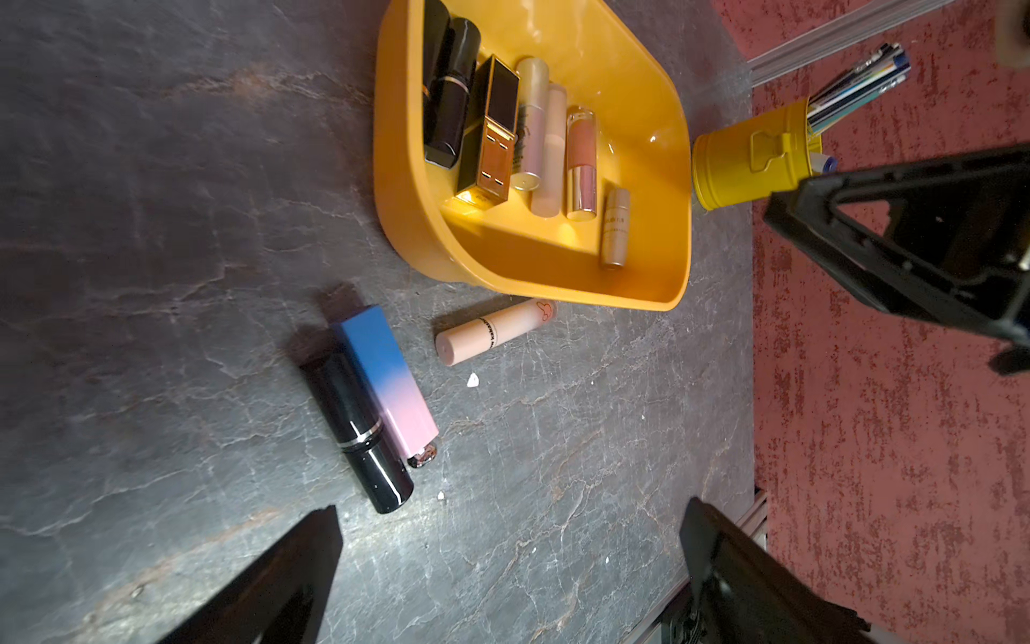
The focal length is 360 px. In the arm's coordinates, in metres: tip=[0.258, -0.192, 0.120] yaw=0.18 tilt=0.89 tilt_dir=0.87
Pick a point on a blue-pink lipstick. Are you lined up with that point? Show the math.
Blue-pink lipstick: at (385, 379)
Where the gripper would land if lowered vertically: (370, 448)
Offset right in the image ≈ 0.006 m
Offset up in the image ≈ 0.028 m
Image right, in the arm's axes = (cos(yaw), sin(yaw)) = (cos(0.18), sin(0.18)) = (0.984, 0.179)
Image up, in the arm's axes = (-sin(yaw), cos(yaw)) = (-0.179, 0.984)
Move = offset right × image right + offset up × image up = 0.006 × (0.984, 0.179) + 0.028 × (-0.179, 0.984) = (0.001, 0.029) m
New position = tip + move = (0.258, -0.192) + (0.001, 0.029) = (0.259, -0.163) m
Length of the move = √(0.001² + 0.029²) = 0.029 m
Lined up (within 0.02 m)? 0.029 ≥ 0.02, so no
